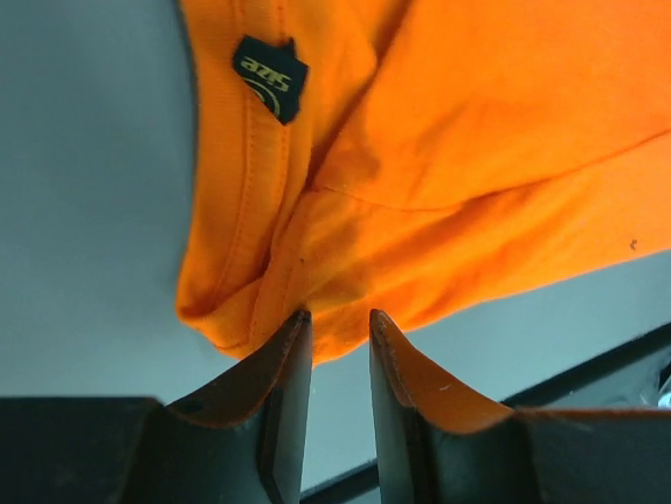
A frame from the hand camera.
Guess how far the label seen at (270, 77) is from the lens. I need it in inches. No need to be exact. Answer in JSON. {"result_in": 4}
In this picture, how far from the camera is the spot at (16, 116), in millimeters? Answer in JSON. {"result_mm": 96}
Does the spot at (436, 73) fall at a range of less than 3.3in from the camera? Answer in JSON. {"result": false}
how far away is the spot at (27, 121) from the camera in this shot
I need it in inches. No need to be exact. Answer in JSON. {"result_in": 4}
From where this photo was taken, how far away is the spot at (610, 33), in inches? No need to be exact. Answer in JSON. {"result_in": 6}
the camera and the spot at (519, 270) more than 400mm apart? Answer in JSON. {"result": false}
